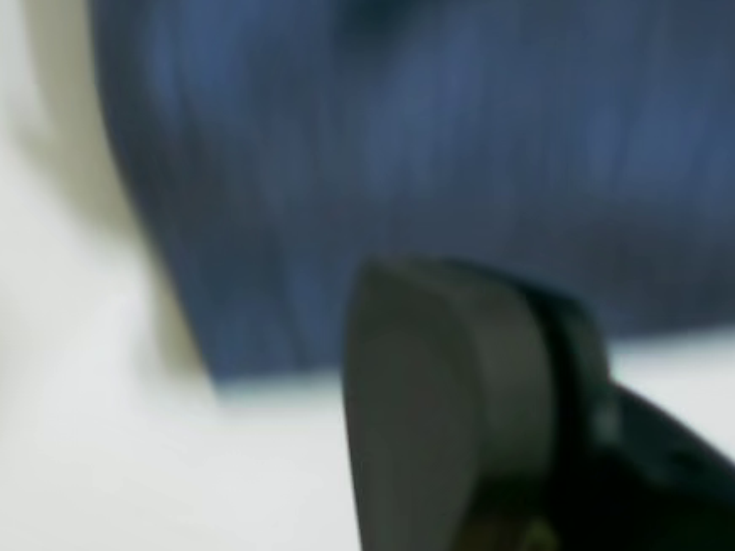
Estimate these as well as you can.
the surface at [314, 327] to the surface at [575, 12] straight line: 3 in.
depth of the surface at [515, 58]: 7 in.
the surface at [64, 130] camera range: 6 in.
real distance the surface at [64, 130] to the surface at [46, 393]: 2 in.
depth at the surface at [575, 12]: 7 in.
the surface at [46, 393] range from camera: 6 in.
